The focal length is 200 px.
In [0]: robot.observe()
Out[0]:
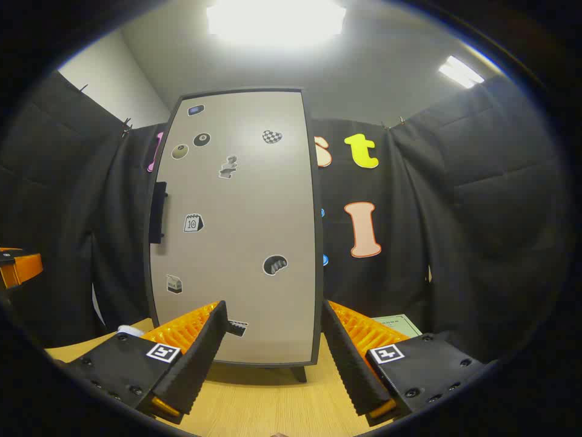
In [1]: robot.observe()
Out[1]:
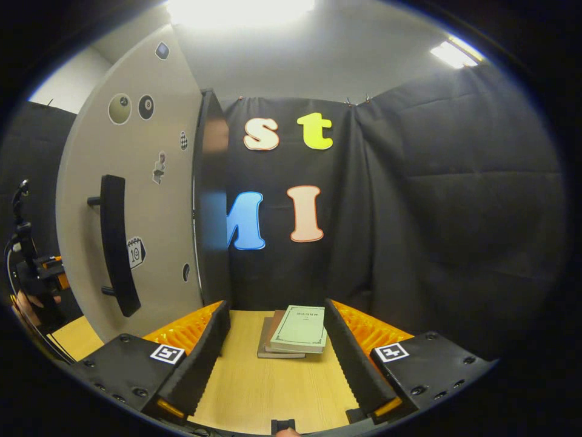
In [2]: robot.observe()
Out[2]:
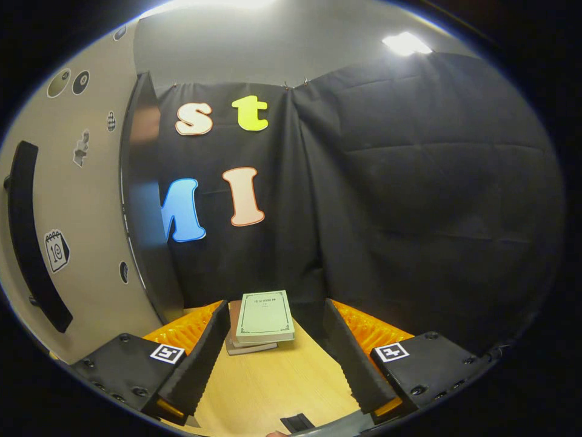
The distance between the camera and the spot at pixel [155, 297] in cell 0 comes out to 0.31 m.
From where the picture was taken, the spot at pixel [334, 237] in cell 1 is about 0.92 m away.
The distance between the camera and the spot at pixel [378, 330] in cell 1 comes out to 0.09 m.
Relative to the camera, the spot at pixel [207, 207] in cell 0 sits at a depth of 0.36 m.
